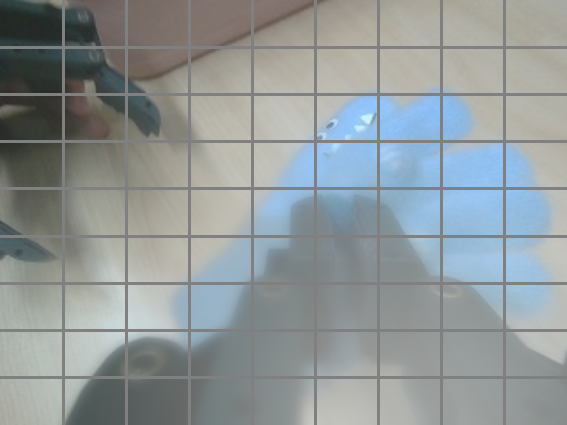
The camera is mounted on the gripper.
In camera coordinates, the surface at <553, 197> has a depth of 8 in.
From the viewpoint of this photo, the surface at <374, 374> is 7 in away.
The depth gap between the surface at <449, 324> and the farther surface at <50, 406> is 5 in.
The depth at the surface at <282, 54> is 11 in.
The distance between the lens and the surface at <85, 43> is 8 in.
